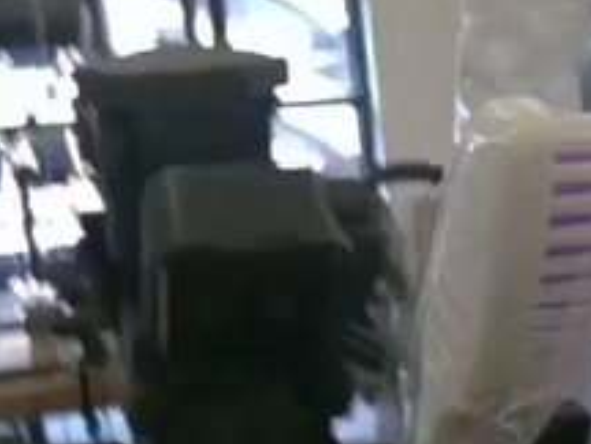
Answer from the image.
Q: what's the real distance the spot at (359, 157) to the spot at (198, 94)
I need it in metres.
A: Roughly 4.620 m.
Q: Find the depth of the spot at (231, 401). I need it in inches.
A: The camera is 9.0 in from the spot at (231, 401).
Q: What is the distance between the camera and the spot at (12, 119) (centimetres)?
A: 433.3 cm from the camera.
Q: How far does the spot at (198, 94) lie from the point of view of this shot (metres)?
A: That's 0.267 m.
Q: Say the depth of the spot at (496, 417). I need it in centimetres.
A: About 8.2 cm from the camera.
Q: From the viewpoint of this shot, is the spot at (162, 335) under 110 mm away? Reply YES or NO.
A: NO
